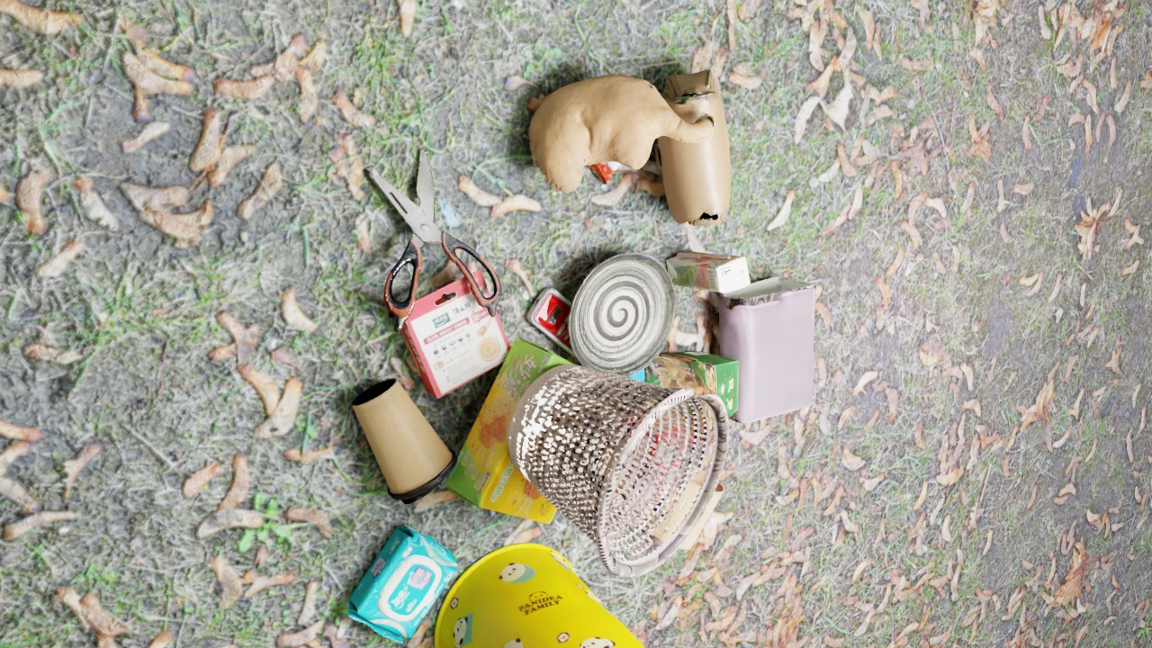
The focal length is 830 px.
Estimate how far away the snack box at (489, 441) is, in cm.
106.7
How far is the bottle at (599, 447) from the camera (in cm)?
118.0
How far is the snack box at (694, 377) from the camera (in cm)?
120.5
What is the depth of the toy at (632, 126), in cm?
100.7
